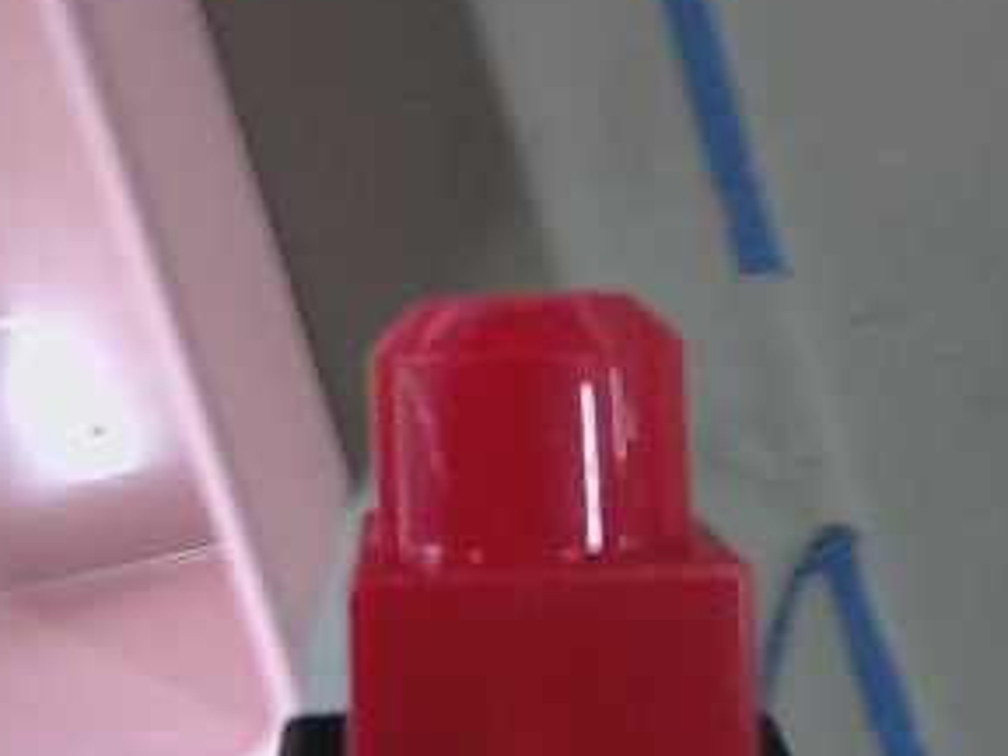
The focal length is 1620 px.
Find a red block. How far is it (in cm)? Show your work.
Position in the image: (554, 715)
Edges: (354, 681), (753, 675)
Apparent size = sqrt((753 - 354)^2 + (681 - 675)^2) = 399 px
Physical size ≈ 3.1 cm
Depth = focal length * physical size / apparent size = 1620 * 3.1 / 399 = 12.6 cm
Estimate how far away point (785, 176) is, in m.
0.352
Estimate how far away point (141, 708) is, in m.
0.314
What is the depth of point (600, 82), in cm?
35.5
